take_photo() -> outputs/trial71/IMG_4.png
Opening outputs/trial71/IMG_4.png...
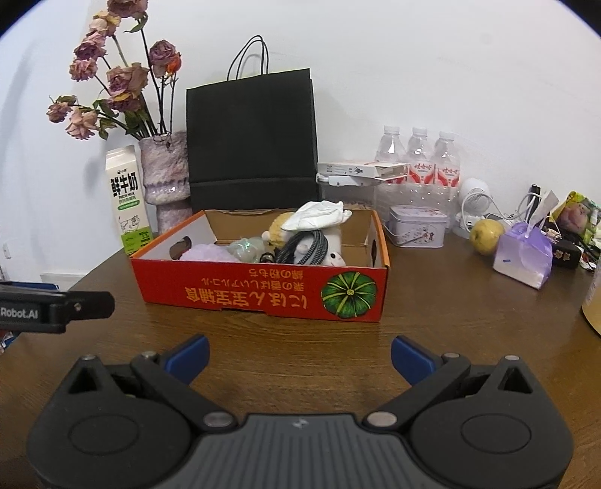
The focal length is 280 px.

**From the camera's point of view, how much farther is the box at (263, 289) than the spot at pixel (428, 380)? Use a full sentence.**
Compared with the spot at pixel (428, 380), the box at (263, 289) is farther from the lens by 233 mm.

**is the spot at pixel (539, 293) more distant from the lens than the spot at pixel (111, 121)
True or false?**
False

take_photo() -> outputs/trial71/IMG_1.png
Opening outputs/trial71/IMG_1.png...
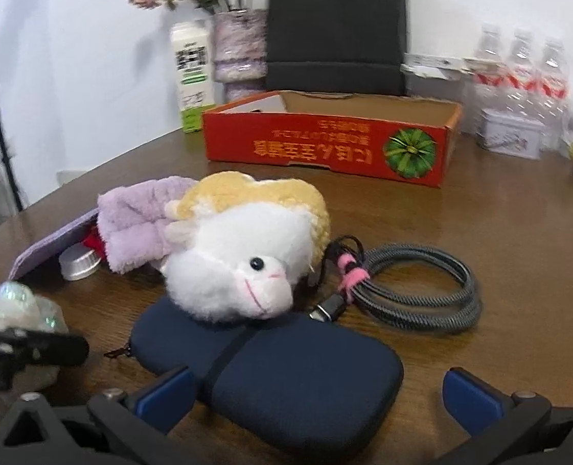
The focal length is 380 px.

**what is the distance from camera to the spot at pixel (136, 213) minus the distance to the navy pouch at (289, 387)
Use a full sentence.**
Depth-wise, the spot at pixel (136, 213) exceeds the navy pouch at (289, 387) by 97 mm.

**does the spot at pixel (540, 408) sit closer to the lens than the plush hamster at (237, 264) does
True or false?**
True

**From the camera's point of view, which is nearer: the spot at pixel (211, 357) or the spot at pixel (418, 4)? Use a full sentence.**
Of the two, the spot at pixel (211, 357) and the spot at pixel (418, 4), the one nearest the camera is the spot at pixel (211, 357).

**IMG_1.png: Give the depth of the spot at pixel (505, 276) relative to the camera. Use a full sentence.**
The camera sees the spot at pixel (505, 276) at a depth of 247 mm.

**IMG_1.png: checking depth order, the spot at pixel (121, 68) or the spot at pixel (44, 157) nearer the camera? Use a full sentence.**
Of the two, the spot at pixel (121, 68) and the spot at pixel (44, 157), the one nearest the camera is the spot at pixel (121, 68).

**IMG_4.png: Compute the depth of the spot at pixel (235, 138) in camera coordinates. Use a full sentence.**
The range from the camera to the spot at pixel (235, 138) is 460 mm.

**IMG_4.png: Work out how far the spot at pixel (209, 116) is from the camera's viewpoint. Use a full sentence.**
Relative to the camera, the spot at pixel (209, 116) sits at a depth of 446 mm.

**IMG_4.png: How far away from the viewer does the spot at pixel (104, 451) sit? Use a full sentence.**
Relative to the camera, the spot at pixel (104, 451) sits at a depth of 36 mm.

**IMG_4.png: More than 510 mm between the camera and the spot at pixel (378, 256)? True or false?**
False

